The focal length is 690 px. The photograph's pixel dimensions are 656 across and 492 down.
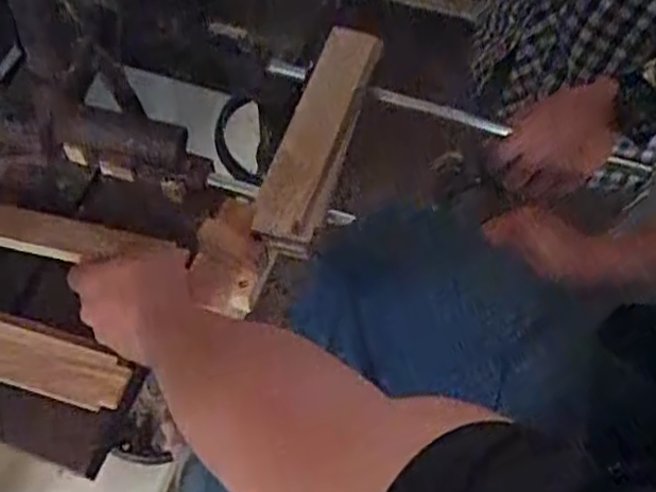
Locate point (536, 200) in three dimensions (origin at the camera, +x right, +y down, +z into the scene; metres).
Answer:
(0.212, -0.046, 0.706)

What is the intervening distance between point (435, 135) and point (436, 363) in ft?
0.948

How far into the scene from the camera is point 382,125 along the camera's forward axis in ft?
2.405

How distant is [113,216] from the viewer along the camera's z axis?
29.39 inches

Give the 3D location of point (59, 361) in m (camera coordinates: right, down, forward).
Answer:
(-0.224, 0.096, 0.580)

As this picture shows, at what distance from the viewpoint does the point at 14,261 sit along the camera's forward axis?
644 millimetres

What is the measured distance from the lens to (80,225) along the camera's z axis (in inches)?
25.50

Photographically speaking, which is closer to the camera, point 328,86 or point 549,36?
point 328,86

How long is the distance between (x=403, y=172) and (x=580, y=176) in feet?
0.610

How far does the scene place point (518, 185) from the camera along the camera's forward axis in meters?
0.709

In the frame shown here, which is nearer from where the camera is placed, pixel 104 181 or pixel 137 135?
pixel 137 135

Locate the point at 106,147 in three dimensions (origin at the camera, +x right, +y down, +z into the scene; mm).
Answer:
(-208, -92, 654)

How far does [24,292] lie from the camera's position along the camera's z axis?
0.676 metres

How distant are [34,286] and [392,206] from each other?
379mm

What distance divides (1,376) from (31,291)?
0.367ft

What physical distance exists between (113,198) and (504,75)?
1.621 feet

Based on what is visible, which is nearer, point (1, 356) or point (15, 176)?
point (1, 356)

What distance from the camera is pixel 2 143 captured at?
615 millimetres

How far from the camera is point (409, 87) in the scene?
1.007m

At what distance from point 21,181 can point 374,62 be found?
37.3cm

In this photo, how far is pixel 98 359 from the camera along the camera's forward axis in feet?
1.901

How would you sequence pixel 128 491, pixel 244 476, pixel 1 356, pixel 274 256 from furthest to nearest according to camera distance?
1. pixel 128 491
2. pixel 274 256
3. pixel 1 356
4. pixel 244 476

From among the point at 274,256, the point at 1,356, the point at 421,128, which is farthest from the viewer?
the point at 421,128
